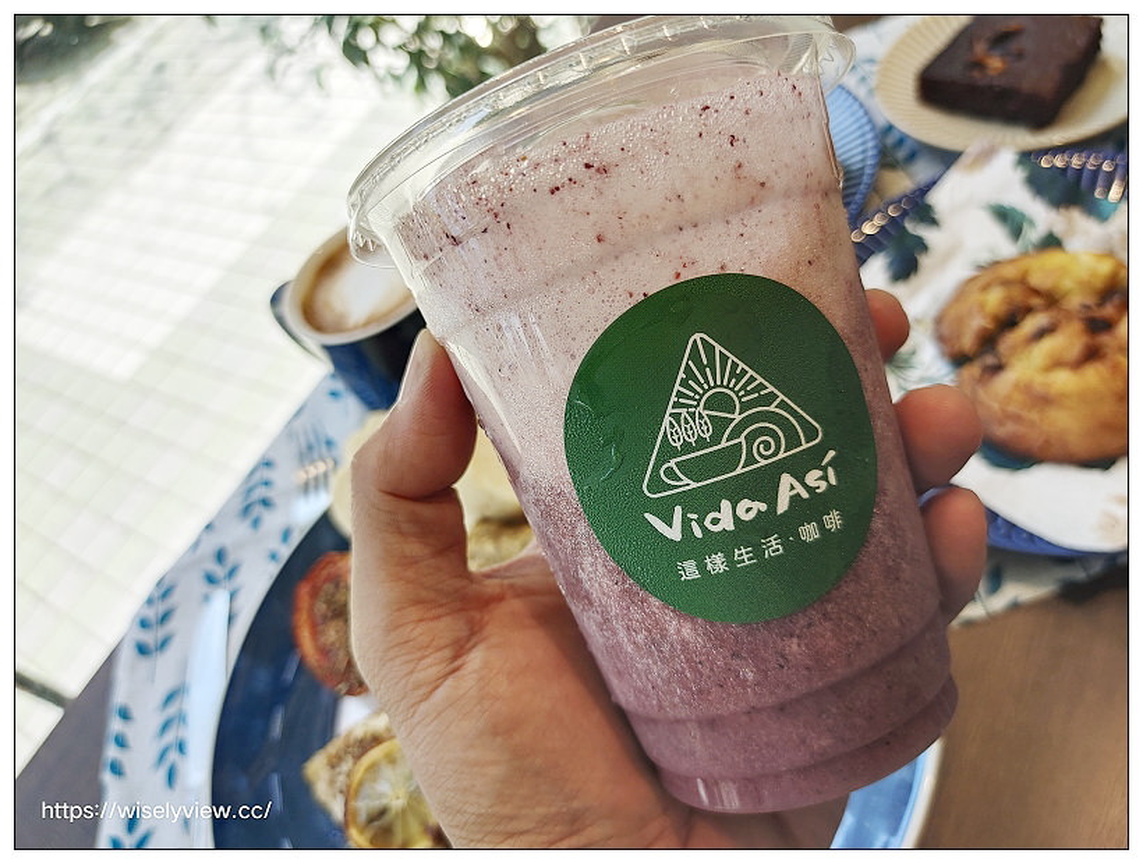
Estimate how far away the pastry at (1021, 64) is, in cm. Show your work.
Edge pixels: (920, 70), (1091, 69)
Physical size ~ 8.9 cm
Size in pixels = sqrt((1091 - 920)**2 + (70 - 69)**2) = 171 px
Focal length ~ 830 px
Distance = focal length * physical size / size in pixels = 830 * 8.9 / 171 = 43.2 cm
